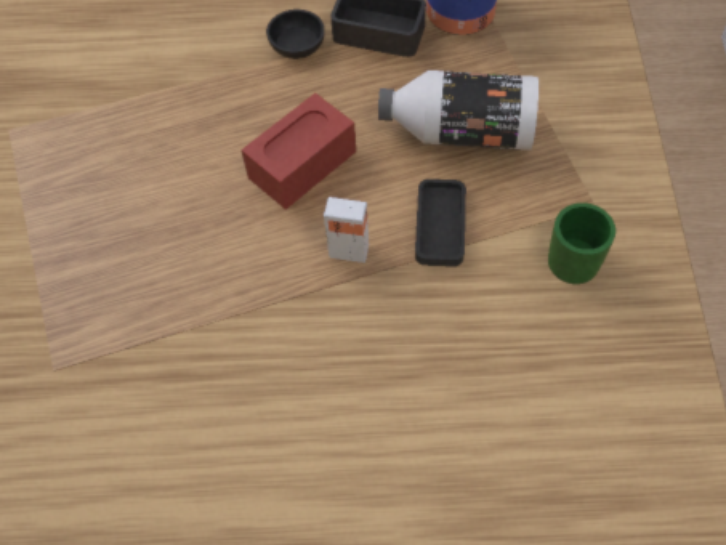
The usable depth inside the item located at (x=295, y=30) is 16 mm.
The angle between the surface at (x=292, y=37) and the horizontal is 1 deg.
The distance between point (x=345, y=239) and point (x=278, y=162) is 100 mm.
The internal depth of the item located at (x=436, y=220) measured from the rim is 8 mm.
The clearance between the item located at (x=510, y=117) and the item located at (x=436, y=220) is 36 mm.
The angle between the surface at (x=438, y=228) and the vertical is 90 deg.
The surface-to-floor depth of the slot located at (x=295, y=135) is 4 mm.
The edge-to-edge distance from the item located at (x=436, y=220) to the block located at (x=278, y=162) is 76 mm.
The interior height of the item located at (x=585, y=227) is 48 mm.
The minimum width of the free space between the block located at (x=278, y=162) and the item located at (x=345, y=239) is 56 mm.
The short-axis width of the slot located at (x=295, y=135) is 27 mm.
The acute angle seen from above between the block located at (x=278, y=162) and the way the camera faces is 48 deg.
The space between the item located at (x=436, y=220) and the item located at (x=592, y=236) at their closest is 75 mm.
